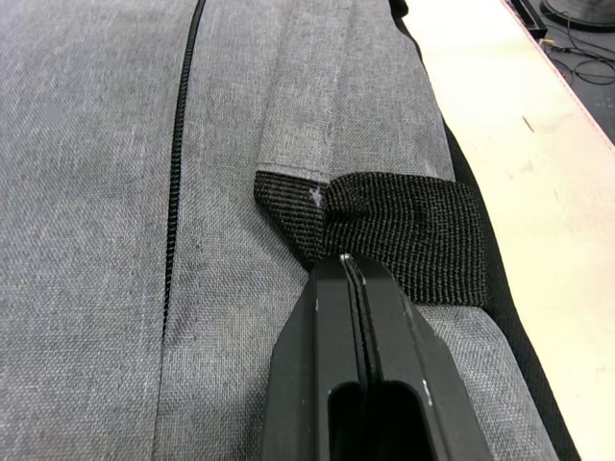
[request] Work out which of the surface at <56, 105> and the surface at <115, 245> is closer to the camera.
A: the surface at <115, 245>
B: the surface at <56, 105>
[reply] A
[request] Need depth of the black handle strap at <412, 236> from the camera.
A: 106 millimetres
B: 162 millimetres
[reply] A
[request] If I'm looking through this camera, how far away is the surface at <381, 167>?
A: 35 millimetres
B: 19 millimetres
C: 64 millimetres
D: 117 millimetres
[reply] D
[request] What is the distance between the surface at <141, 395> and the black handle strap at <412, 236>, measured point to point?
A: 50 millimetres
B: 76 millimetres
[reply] B
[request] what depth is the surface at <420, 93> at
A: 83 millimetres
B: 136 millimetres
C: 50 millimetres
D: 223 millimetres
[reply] B
